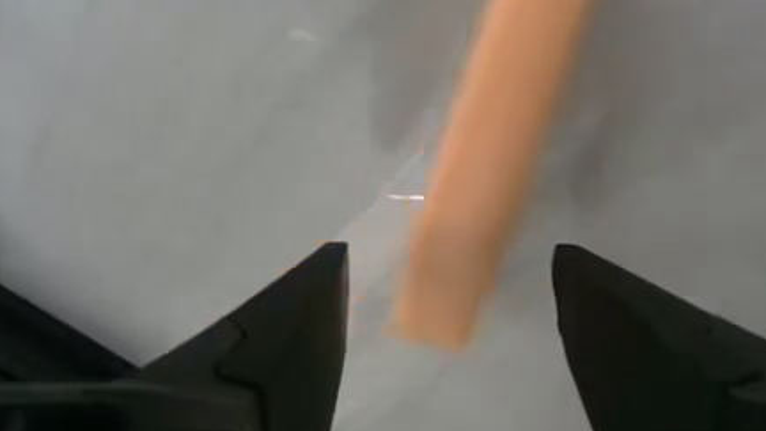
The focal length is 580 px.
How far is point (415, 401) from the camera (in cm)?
16.3
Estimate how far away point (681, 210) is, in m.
0.111
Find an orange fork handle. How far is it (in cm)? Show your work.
Pixel: (500, 109)
Endpoints: (462, 70), (556, 102)
Apparent size = sqrt((556 - 462)**2 + (102 - 70)**2) = 99 px
Physical size ~ 1.8 cm
Depth = focal length * physical size / apparent size = 580 * 1.8 / 99 = 10.5 cm
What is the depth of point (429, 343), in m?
0.146
